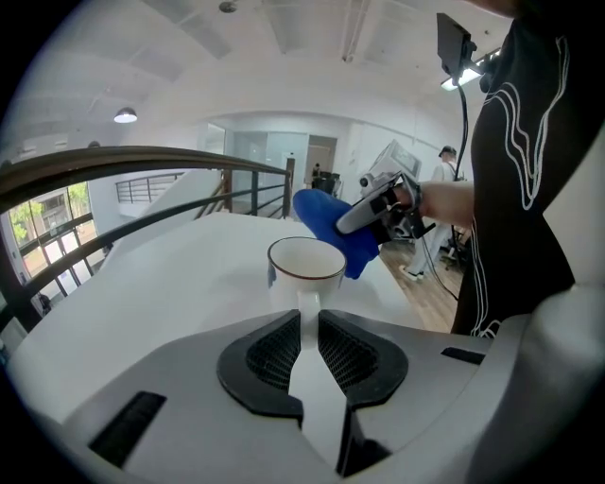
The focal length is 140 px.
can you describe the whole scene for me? a gripper with black ridged pads is at the handle of a white mug with a dark rim, on a white surface. behind the mug, a person in black clothes with white line patterns has a device strapped to their arm, next to something bright blue. further back there's a dark railing, a bright room with white walls, and another person standing.
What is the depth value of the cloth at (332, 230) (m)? 0.195
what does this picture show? a gripper at the handle of a white mug on a white table, with a person in black and something blue close by.
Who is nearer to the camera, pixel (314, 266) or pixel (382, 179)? pixel (314, 266)
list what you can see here mug, gripper, blue cloth-like item, white table, railing, people, ceiling lights, windows
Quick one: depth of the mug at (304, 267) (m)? 0.156
